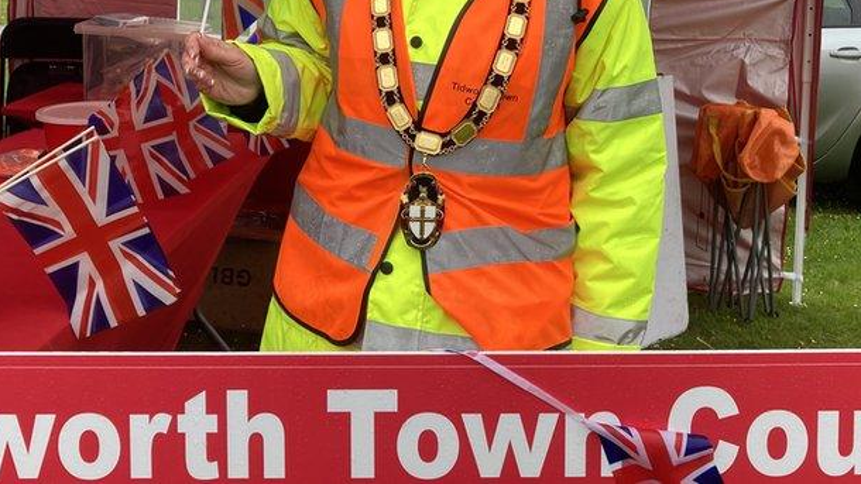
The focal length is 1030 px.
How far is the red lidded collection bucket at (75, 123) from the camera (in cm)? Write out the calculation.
Edge pixels: (41, 128), (117, 114)
Actual size ≈ 22.0 cm
Size in the image = √((117 - 41)² + (128 - 114)²) = 77 px
Depth = focal length × actual size / size in the image = 1030 × 22.0 / 77 = 294.3 cm
